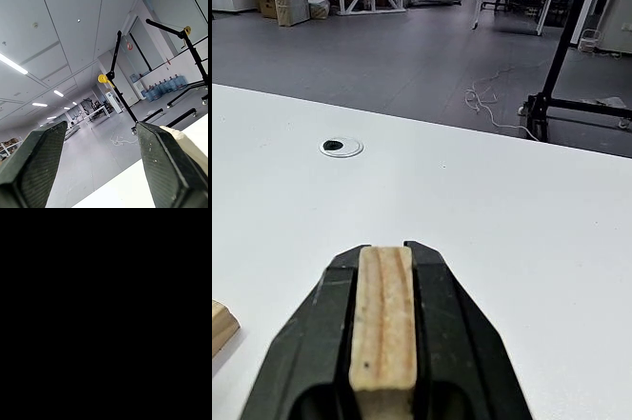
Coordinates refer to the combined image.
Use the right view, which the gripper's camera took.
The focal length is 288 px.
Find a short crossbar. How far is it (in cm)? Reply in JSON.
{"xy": [385, 317], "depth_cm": 6.4}
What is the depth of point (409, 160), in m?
0.335
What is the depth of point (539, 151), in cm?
35.1
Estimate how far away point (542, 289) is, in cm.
21.6
